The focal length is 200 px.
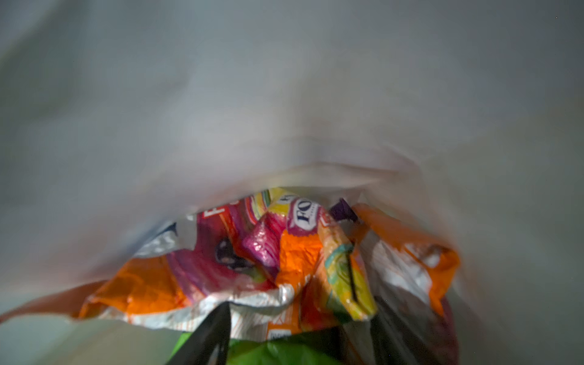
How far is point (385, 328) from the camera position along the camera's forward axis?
7.5 centimetres

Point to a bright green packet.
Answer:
(284, 353)

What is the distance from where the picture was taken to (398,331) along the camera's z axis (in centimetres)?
7.1

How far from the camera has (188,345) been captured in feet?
0.220

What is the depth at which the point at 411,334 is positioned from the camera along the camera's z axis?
7.0cm

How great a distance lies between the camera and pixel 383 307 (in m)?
0.084

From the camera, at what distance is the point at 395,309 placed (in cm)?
11.1

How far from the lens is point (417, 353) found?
6.3 cm

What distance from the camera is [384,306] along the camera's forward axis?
0.278ft
